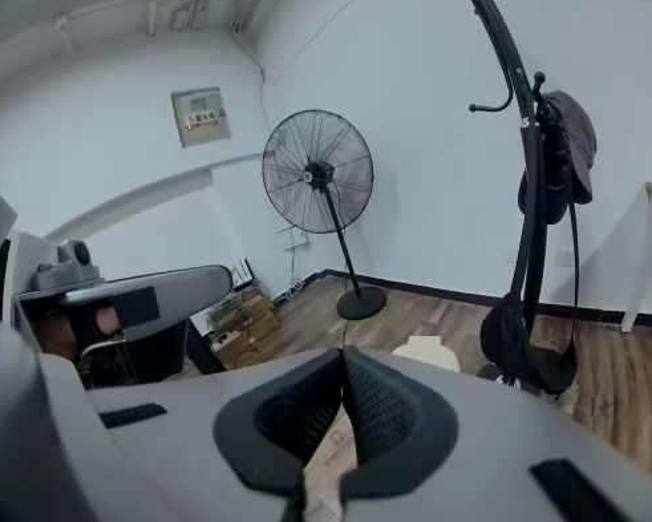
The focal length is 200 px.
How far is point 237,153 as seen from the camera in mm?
1858

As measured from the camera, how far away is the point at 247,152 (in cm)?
191.6

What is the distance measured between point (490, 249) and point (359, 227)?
104.2 centimetres

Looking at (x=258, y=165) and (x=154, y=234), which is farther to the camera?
(x=258, y=165)

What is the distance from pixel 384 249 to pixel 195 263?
178.4 cm

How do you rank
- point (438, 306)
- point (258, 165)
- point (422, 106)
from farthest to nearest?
point (258, 165)
point (438, 306)
point (422, 106)

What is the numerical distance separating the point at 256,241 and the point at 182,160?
3.600 feet

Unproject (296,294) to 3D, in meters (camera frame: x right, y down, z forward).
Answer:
(-0.323, 0.368, 2.225)

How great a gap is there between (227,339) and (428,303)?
1.623 metres

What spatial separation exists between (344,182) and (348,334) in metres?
1.076

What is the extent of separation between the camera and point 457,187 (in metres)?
0.997

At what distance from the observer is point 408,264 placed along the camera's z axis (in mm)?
1519

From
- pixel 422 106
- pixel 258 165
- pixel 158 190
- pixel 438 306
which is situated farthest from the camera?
pixel 258 165

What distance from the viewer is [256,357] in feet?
4.800

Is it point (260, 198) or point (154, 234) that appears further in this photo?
point (260, 198)

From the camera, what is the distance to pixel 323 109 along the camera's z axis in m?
1.446

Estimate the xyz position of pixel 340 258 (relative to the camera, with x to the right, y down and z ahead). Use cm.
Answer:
(15.5, -2.7, 214.9)

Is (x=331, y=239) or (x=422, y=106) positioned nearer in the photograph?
(x=422, y=106)

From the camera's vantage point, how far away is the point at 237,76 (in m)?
1.681

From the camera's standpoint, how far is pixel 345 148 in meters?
1.244

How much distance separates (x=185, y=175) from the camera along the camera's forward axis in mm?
1674

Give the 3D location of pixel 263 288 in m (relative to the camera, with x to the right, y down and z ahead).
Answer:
(-0.691, 0.310, 2.204)

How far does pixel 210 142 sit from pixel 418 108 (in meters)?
1.878
